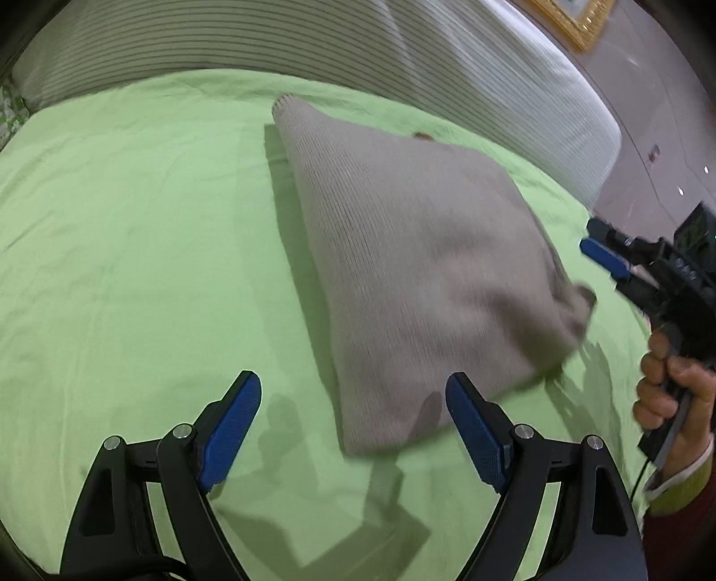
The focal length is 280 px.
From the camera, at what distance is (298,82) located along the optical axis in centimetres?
26.0

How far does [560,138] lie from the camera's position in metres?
0.426

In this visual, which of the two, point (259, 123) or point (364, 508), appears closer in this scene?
point (364, 508)

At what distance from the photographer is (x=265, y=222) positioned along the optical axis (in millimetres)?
186

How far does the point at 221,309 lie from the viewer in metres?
0.147

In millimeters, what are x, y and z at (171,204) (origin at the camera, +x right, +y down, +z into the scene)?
(-140, -71, 166)

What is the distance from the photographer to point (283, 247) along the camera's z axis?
18.2cm

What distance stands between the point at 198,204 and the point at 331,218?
0.109 meters

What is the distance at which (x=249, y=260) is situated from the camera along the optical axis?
16.8cm

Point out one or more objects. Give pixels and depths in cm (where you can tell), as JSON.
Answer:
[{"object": "green sheet", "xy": [134, 250], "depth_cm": 14.2}, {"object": "large striped white pillow", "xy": [402, 58]}, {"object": "folded beige knit garment", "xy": [415, 267]}]

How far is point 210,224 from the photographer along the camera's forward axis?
0.556ft

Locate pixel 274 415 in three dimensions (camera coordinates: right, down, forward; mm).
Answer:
(-41, 58, 124)

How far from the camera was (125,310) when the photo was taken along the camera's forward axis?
123 mm

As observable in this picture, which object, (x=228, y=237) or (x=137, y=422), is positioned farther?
(x=228, y=237)

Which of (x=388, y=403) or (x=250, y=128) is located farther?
(x=250, y=128)

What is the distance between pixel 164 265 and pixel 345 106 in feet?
0.921

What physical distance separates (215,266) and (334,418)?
0.116 meters

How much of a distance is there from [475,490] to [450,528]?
0.094 feet
